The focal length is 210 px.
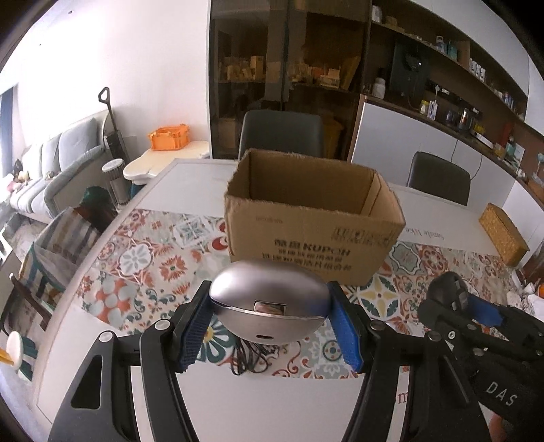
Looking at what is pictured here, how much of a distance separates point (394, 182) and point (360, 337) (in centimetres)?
124.2

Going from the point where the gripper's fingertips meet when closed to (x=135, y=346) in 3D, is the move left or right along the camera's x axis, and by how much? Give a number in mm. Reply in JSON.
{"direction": "left", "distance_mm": 54}

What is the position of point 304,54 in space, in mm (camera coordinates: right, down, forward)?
(191, -969, 826)

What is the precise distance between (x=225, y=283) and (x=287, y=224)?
0.541 feet

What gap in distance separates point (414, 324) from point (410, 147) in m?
1.027

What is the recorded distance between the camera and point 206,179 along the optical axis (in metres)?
0.563

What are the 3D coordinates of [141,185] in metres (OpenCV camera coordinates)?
(-0.876, -0.311, 1.213)

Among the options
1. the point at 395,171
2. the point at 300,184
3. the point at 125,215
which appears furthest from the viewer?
the point at 395,171

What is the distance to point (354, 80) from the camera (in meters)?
0.840

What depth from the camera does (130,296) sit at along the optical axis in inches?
11.22

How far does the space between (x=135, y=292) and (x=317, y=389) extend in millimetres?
318

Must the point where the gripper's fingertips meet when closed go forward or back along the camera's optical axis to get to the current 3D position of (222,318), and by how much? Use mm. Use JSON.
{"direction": "back", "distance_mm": 29}

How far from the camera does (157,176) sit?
0.577 meters

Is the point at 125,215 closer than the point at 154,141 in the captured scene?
Yes

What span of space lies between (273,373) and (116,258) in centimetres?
35.9

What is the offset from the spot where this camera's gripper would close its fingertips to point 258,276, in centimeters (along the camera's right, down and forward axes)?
(-0.5, -1.3, -3.4)

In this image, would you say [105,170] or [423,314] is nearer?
[423,314]

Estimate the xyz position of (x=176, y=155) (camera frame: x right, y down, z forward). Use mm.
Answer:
(-646, -527, 1286)

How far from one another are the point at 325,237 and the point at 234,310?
0.189m

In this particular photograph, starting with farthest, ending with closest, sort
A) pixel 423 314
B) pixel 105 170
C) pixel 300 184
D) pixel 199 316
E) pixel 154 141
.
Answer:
pixel 154 141 → pixel 105 170 → pixel 300 184 → pixel 423 314 → pixel 199 316

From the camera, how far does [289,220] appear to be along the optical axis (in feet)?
0.816

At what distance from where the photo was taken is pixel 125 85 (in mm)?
1166

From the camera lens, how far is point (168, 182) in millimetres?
547

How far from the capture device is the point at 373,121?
2.830ft

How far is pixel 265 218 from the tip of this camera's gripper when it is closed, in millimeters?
132

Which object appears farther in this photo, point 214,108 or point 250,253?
point 214,108

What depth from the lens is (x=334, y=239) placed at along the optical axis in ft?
0.848
